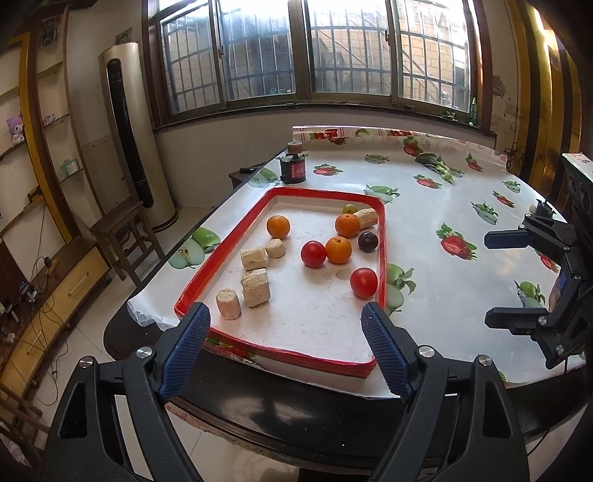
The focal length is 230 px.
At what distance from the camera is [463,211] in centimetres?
37.0

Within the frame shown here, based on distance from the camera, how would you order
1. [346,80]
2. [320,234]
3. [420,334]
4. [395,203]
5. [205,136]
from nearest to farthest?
[420,334]
[320,234]
[395,203]
[346,80]
[205,136]

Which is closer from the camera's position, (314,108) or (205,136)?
(314,108)

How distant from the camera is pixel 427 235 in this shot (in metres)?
0.323

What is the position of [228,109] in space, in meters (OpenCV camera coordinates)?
(-0.441, -1.049, 1.542)

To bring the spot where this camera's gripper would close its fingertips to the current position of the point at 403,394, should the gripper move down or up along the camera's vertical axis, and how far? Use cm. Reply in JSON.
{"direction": "down", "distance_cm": 1.8}

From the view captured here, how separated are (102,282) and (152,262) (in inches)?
19.59

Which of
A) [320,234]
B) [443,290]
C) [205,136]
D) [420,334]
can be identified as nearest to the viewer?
[420,334]

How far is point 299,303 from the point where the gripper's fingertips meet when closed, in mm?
119

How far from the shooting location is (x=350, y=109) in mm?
1254

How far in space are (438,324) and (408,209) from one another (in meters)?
0.254

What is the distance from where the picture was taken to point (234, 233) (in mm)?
322

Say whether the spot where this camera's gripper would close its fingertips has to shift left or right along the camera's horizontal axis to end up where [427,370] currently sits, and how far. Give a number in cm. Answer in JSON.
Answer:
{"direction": "right", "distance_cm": 4.9}

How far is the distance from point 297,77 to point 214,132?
0.774 metres

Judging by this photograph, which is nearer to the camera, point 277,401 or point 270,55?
point 277,401

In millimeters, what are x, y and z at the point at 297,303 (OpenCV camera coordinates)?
(13, 66, 244)

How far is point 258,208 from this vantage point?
0.382 metres

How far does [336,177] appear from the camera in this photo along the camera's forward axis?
1.716ft

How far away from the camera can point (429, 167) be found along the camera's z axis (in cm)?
56.6

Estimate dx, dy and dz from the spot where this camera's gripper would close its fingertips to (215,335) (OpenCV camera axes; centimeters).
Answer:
(-6.2, 4.9, 5.8)

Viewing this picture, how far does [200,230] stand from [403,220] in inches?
13.47

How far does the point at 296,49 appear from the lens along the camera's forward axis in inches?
45.73

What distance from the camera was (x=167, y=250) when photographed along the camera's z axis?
5.361ft

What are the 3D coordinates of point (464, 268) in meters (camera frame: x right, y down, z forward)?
(0.261, 0.036, 0.256)

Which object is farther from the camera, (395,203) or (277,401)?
(395,203)

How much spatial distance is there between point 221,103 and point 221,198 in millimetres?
862

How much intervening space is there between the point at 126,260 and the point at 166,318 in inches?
52.22
